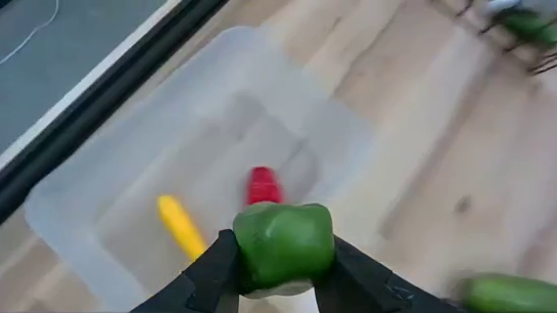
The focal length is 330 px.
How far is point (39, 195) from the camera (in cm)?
23.6
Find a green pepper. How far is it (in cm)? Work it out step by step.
Position in the image: (283, 231)
Endpoints: (240, 251), (334, 244)
Size in the image = √((334 - 240)² + (251 - 244)²) = 94 px
Physical size ≈ 2.5 cm
Depth = focal length × physical size / size in the image = 330 × 2.5 / 94 = 8.8 cm
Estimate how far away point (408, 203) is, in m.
0.27
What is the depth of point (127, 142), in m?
0.26
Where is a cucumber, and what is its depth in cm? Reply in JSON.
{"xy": [497, 293], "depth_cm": 23.2}
